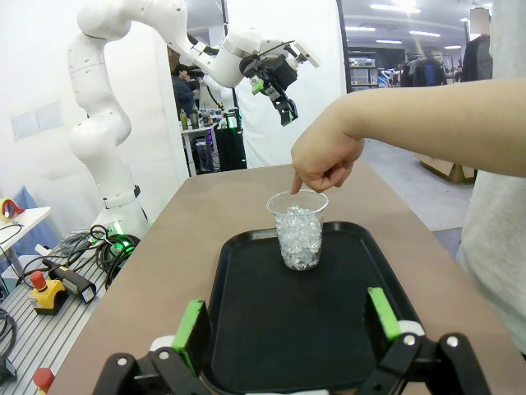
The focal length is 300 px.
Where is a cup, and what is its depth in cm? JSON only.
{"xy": [297, 230], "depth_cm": 40.5}
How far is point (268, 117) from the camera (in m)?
2.465
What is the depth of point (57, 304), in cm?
59.0
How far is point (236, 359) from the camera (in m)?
0.305
